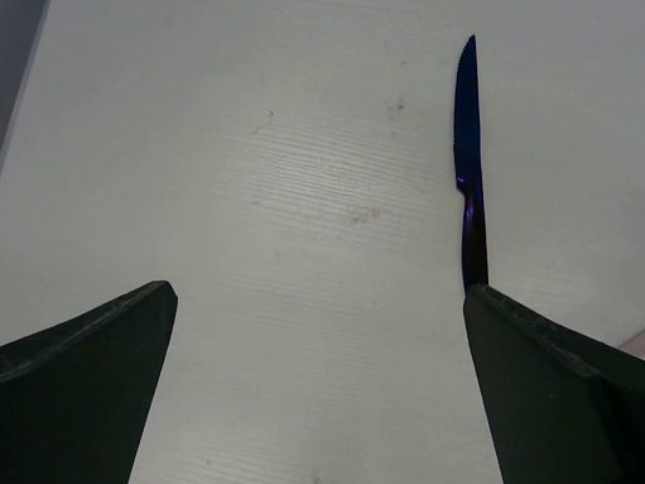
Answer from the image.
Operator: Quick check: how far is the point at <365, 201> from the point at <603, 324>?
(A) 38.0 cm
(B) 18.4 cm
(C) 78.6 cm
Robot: B
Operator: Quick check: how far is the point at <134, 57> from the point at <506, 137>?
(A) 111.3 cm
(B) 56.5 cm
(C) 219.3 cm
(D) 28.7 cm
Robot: D
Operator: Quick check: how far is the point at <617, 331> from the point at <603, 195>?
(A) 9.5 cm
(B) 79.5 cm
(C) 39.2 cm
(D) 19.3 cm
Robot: A
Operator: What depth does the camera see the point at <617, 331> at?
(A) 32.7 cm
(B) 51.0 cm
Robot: A
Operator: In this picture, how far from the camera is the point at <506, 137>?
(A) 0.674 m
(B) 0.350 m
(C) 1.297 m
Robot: B
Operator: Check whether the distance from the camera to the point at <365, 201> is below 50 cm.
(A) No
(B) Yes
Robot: B
